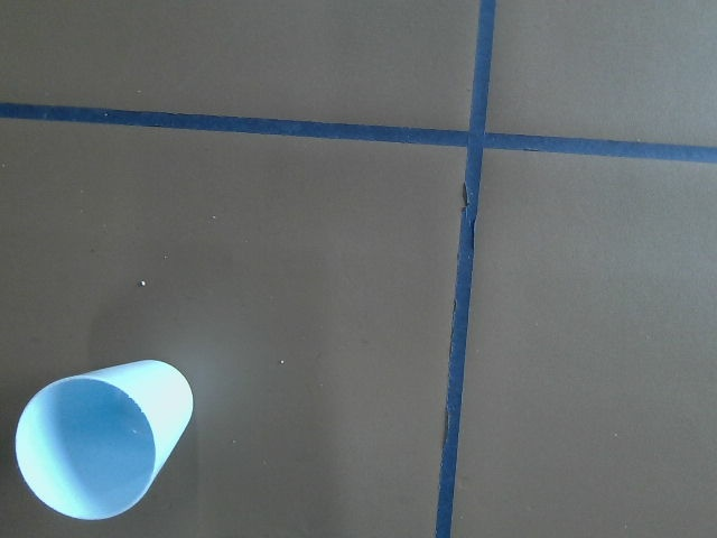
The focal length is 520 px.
camera to the spot at pixel x=304, y=141 distance pls
Report lengths in meters. A rough figure will do.
Answer:
0.34
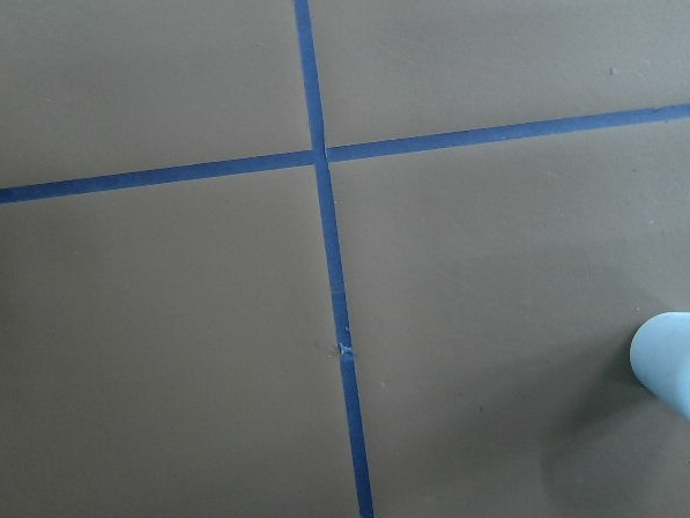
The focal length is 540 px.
camera to the spot at pixel x=237, y=415 distance pls
Report lengths in meters. A rough figure will do.
Answer:
0.37
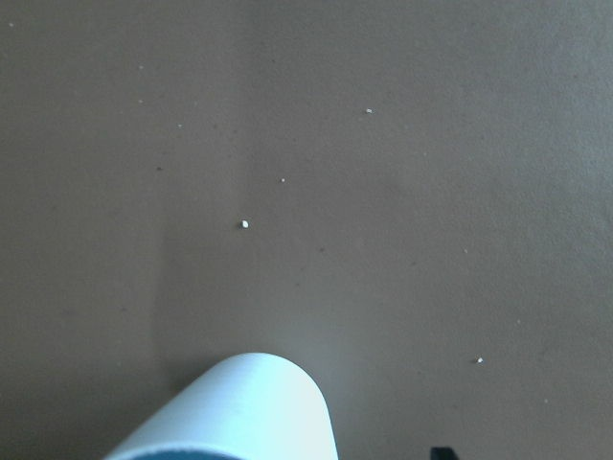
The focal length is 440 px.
camera to the spot at pixel x=267, y=275 distance pls
Report lengths in meters. A rough figure will do.
Answer:
0.18
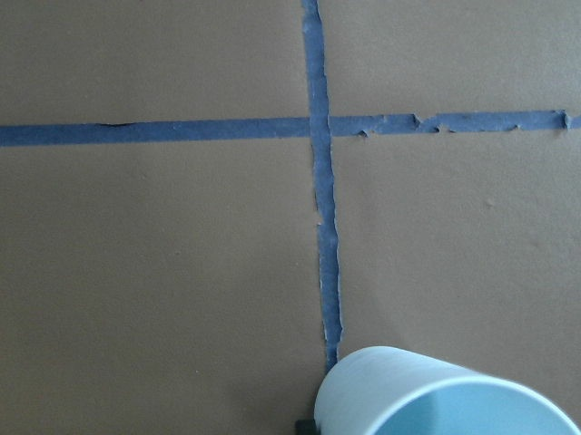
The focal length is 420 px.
camera to the spot at pixel x=0, y=227 distance pls
Report lengths in meters. A rough figure will do.
Answer:
0.19
